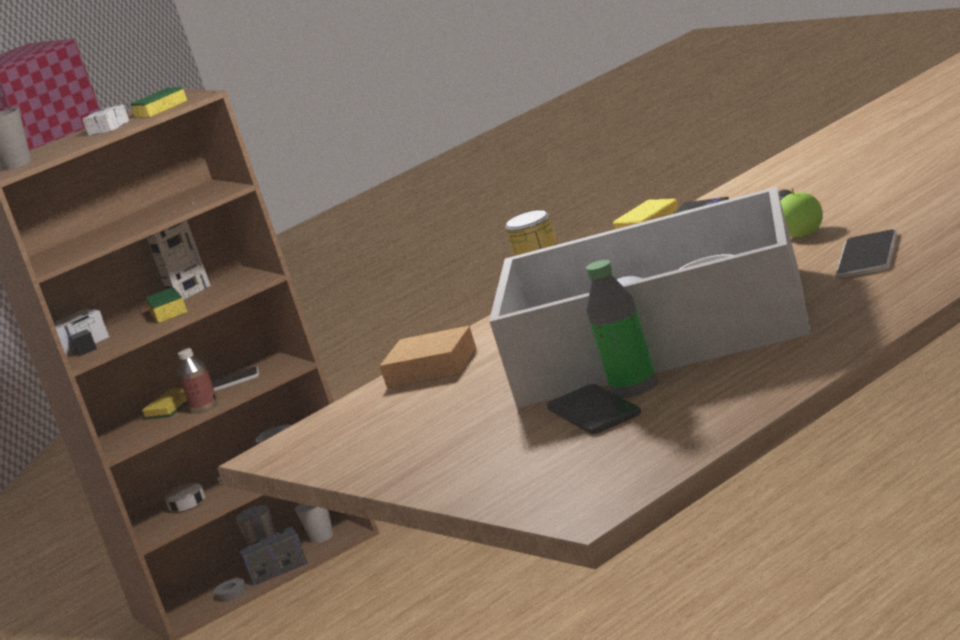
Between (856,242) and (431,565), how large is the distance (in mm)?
1910

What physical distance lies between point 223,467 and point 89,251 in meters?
1.729

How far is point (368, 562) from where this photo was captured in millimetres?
4616

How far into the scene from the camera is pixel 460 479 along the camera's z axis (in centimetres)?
244.7

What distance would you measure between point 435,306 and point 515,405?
3.701 meters

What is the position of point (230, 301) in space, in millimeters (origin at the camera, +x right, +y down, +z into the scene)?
(-543, -40, 4501)

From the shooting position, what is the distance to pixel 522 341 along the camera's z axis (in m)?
2.589

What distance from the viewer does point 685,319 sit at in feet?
8.402

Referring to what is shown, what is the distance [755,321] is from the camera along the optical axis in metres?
2.554

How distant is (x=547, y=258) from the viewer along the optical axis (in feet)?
9.225

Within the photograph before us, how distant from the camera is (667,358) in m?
2.580

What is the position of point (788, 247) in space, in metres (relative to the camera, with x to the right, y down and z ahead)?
(0.381, -0.090, 2.555)

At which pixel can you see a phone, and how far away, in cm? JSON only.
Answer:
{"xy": [593, 408], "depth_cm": 251.2}

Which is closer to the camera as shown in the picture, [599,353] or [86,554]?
[599,353]

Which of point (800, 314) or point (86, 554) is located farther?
point (86, 554)

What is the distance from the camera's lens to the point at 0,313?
19.908 ft

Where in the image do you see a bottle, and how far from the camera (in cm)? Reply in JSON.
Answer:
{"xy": [618, 333], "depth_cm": 250.8}

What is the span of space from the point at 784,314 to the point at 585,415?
0.280 metres

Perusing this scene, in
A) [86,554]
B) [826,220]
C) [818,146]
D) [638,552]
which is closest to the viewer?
[826,220]
